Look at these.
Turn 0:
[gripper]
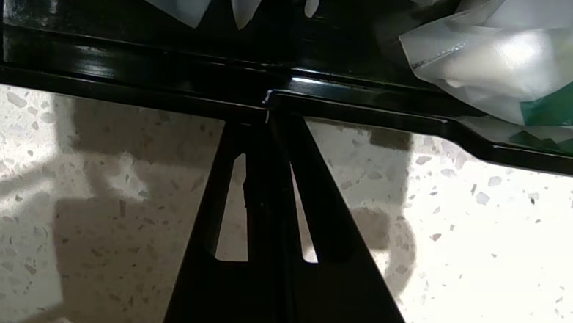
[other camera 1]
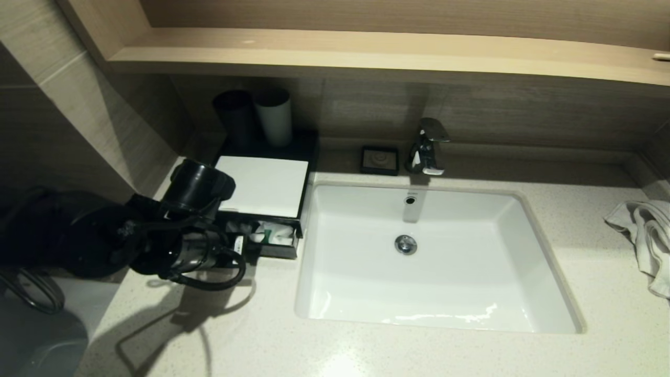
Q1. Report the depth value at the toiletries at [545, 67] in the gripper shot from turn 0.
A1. 4.8 inches

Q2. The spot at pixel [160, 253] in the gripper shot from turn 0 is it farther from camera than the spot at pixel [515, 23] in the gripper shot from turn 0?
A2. yes

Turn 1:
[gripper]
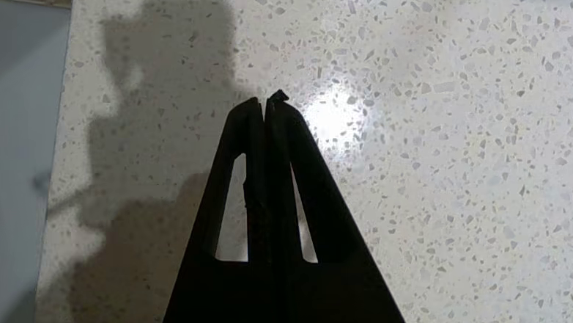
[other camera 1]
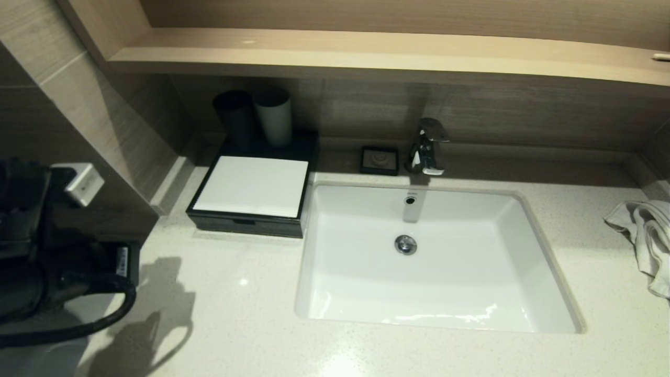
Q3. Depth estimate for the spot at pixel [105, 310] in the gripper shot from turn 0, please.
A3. 6.9 inches

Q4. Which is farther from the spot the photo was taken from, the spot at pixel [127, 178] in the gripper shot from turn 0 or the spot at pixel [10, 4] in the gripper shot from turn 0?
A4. the spot at pixel [127, 178] in the gripper shot from turn 0

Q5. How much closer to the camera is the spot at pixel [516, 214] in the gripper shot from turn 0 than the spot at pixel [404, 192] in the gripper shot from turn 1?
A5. 4.1 inches

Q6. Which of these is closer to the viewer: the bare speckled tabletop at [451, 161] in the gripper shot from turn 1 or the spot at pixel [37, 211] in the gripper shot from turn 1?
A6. the bare speckled tabletop at [451, 161] in the gripper shot from turn 1

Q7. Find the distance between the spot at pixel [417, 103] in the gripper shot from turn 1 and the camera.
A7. 10.6 inches

